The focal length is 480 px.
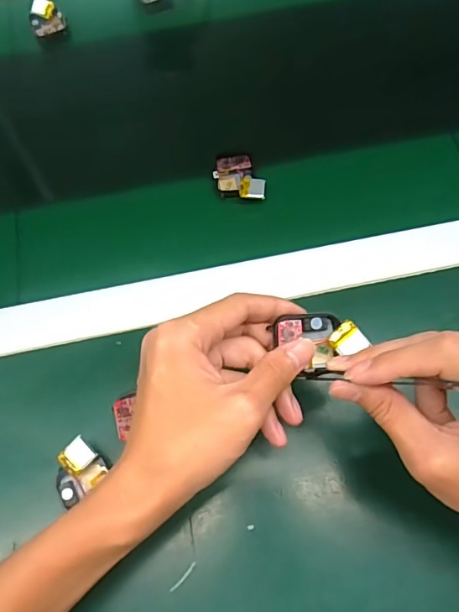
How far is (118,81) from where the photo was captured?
1.147m

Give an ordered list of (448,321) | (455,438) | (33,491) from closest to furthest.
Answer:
1. (455,438)
2. (33,491)
3. (448,321)

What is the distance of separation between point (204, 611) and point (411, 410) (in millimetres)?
185

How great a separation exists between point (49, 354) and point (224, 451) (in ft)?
0.638

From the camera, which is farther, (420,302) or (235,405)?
(420,302)

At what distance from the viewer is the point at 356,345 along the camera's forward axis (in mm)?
294

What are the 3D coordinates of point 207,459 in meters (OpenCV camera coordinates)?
(-0.011, 0.077, 0.242)

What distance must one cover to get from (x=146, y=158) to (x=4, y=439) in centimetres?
106.9

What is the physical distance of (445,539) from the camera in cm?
31.7

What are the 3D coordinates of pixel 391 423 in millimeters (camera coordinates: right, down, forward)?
(85, 62, 256)

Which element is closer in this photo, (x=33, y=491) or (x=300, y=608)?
(x=300, y=608)

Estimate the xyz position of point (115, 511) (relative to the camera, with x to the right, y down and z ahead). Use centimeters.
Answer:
(-5.7, 10.2, 23.9)

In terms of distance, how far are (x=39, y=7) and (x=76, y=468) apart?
484mm

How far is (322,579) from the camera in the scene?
31.1cm

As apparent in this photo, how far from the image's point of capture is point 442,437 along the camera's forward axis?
24.4 centimetres

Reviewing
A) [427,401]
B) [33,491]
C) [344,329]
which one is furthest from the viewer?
[33,491]

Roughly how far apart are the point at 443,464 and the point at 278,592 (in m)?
0.147

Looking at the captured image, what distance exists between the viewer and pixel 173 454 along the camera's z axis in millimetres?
242

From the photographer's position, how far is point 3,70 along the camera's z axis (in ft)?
2.283

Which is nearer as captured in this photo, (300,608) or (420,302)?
(300,608)

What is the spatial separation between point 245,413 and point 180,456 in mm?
39

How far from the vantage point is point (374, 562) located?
0.313 metres

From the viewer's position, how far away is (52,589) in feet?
0.784
